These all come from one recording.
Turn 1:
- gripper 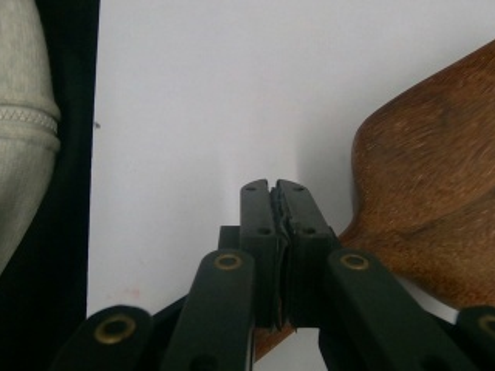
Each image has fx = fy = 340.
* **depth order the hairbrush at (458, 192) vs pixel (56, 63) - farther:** Pixel (56, 63)
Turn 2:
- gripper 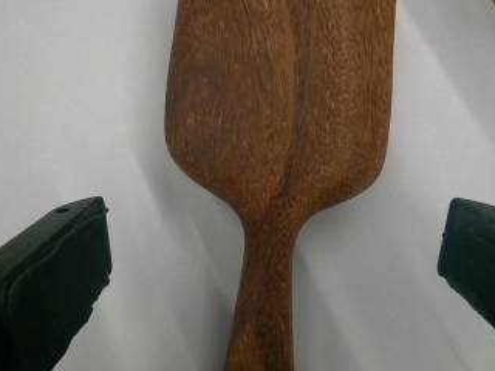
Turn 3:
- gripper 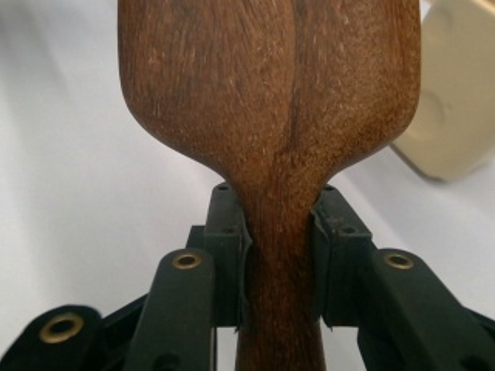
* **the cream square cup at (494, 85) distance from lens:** 17.7cm
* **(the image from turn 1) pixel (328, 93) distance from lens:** 16.0cm
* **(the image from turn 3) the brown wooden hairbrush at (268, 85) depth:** 8.0cm
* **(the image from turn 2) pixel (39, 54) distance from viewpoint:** 15.2cm
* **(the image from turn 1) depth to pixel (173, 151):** 14.7cm
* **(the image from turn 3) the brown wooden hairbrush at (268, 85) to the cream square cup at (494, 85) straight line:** 16.0cm
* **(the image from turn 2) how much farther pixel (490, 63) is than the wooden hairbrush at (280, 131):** 6.5cm
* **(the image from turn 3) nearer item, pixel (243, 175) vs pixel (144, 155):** Pixel (243, 175)
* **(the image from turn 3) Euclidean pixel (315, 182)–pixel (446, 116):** 16.6cm
